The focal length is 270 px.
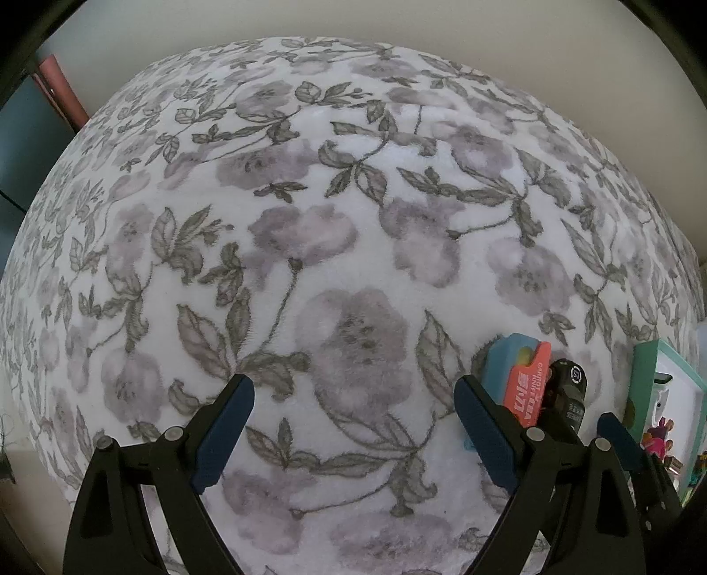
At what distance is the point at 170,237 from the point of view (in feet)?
0.537

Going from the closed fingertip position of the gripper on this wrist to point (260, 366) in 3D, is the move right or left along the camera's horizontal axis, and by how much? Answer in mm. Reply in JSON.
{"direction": "left", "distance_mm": 51}

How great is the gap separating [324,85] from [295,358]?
0.258 m

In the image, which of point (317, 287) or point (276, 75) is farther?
point (276, 75)

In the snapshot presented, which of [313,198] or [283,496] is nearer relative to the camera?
[283,496]

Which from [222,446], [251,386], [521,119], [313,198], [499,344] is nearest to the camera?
[222,446]

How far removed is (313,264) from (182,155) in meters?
0.180

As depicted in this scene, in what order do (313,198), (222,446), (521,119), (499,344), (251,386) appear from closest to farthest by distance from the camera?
(222,446)
(251,386)
(499,344)
(313,198)
(521,119)

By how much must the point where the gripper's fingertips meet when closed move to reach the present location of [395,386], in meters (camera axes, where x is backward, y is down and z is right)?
(-0.010, 0.010, 0.024)

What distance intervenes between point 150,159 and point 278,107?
5.62 inches

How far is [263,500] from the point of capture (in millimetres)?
122

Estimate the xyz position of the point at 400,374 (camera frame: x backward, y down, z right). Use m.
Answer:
(-0.142, 0.038, 0.026)

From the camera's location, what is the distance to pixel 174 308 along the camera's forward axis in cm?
15.1

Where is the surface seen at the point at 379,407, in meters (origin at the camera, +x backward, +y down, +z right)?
(-0.138, 0.055, 0.015)

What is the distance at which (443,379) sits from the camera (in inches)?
5.55

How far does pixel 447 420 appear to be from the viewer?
135 mm

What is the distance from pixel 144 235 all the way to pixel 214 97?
0.616 feet

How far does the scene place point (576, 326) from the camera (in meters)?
0.146

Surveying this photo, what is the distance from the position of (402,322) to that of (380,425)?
0.058 m

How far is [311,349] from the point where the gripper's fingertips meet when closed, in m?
0.028

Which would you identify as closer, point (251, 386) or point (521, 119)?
point (251, 386)

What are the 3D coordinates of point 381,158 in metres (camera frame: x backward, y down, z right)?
(-0.177, -0.106, 0.021)

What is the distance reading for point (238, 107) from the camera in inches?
8.02

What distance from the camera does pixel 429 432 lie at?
0.438ft

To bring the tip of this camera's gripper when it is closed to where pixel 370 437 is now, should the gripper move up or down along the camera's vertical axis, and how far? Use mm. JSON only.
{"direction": "down", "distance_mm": 37}

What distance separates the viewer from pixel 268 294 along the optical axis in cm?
15.3

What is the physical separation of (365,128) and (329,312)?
152 millimetres
